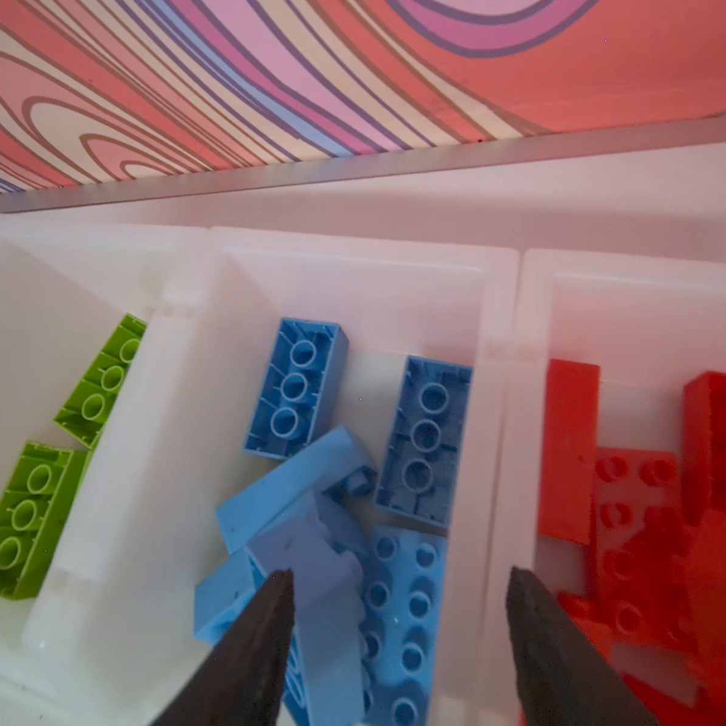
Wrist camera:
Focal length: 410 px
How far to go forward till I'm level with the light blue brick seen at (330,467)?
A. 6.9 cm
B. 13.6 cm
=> A. 6.9 cm
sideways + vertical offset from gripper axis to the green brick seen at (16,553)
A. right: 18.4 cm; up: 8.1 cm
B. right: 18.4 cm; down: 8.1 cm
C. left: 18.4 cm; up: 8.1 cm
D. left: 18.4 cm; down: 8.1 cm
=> D. left: 18.4 cm; down: 8.1 cm
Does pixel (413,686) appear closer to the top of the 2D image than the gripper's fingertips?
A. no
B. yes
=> A. no
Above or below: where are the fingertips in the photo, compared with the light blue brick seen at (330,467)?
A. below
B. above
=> A. below
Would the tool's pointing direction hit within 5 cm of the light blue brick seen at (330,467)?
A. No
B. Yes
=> B. Yes
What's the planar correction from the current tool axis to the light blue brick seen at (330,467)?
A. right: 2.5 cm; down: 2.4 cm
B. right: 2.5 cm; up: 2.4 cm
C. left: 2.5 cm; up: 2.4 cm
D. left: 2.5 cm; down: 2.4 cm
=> D. left: 2.5 cm; down: 2.4 cm
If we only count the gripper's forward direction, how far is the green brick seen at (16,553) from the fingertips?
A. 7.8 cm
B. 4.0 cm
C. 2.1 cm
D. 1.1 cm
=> A. 7.8 cm
